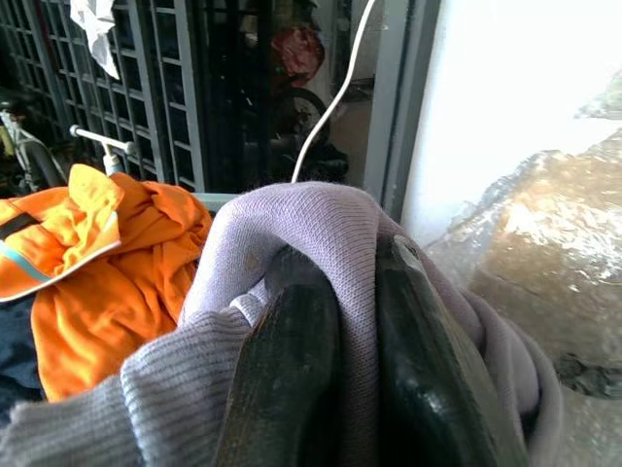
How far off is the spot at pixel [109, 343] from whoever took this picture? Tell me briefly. That's 289 millimeters.
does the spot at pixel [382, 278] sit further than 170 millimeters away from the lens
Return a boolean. false
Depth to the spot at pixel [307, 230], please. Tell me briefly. Around 77 millimeters.
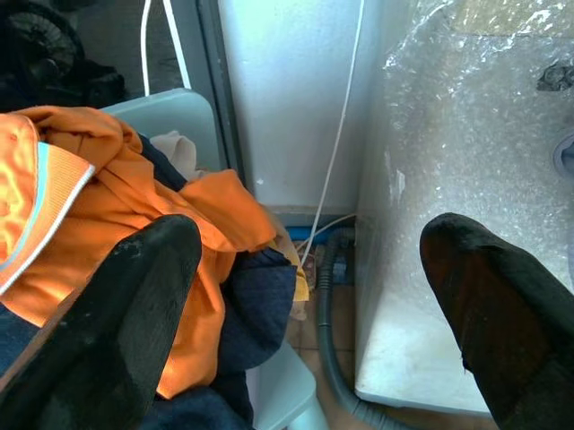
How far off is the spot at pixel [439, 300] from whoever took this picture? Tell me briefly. That's 95 millimeters.
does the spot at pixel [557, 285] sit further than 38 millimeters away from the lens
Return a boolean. true
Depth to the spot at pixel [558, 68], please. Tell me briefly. Around 231 millimeters.
